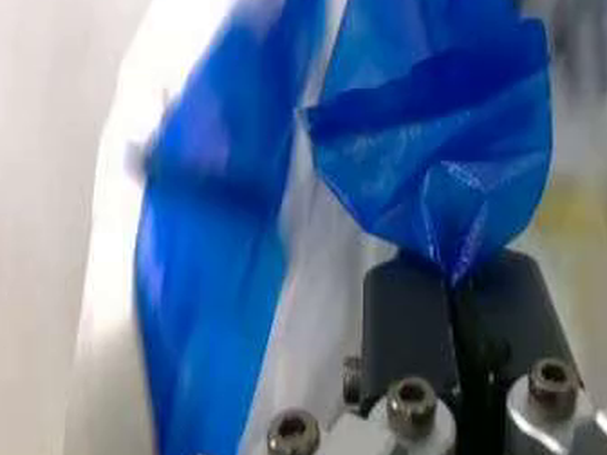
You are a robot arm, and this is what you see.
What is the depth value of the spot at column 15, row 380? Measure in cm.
58.8
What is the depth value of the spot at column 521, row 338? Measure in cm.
9.8
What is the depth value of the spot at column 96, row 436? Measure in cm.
31.6
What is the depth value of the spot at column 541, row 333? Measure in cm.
9.8
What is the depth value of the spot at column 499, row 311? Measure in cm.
10.3
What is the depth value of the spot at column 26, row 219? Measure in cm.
54.1
